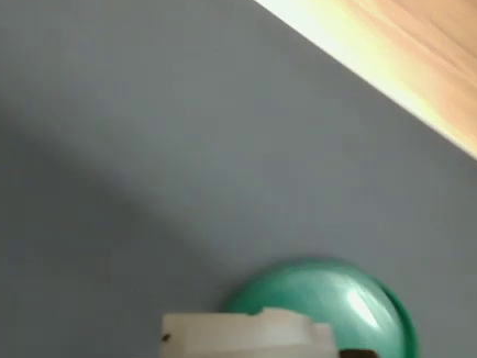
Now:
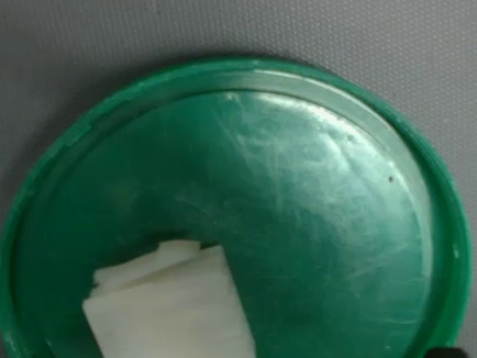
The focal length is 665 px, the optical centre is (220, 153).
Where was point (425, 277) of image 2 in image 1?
out of view
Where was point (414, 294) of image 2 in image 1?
out of view
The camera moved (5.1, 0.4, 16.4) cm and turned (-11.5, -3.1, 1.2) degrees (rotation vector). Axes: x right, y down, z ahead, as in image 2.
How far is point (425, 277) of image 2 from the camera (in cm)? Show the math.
Match in image 1: out of view, so can't triangulate
Depth by eye ≈ 13.3 cm
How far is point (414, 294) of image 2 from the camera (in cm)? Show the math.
Match in image 1: out of view, so can't triangulate
Depth by eye ≈ 13.4 cm
